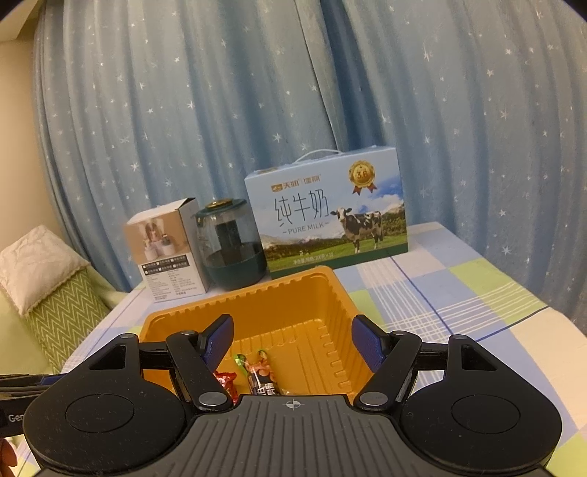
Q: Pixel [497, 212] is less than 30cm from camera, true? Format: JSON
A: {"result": false}
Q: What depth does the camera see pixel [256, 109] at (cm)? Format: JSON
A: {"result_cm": 71}
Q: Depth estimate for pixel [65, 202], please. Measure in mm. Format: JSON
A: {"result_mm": 1069}
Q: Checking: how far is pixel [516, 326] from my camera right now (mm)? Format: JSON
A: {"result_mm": 250}
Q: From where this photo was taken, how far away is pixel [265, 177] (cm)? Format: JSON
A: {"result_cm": 46}
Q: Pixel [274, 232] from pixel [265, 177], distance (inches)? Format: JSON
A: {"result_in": 4}
